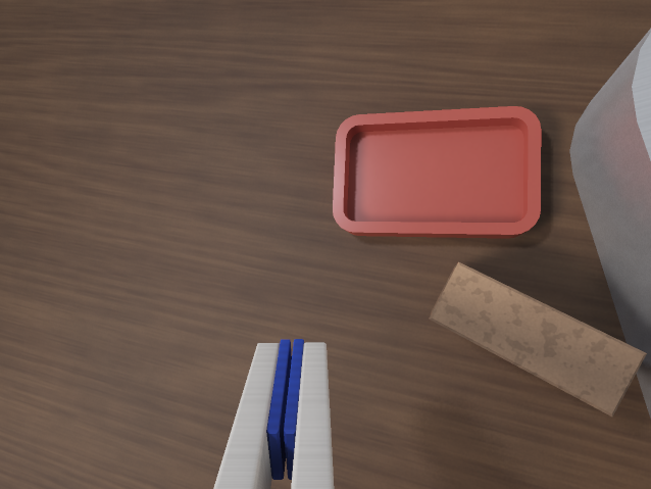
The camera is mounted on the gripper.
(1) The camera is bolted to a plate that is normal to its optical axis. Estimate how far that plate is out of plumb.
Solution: About 75 deg
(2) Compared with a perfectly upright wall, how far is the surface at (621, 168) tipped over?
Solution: About 0 deg
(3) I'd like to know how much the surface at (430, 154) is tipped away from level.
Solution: About 0 deg
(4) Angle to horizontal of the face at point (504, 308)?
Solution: About 0 deg
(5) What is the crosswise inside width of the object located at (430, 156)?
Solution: About 3.9cm
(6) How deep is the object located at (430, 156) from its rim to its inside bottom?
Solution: About 0.8cm
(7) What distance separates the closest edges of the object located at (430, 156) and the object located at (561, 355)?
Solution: About 1.2cm
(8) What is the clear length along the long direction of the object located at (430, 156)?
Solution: About 6.7cm
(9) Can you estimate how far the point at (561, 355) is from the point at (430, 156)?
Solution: About 8.7cm
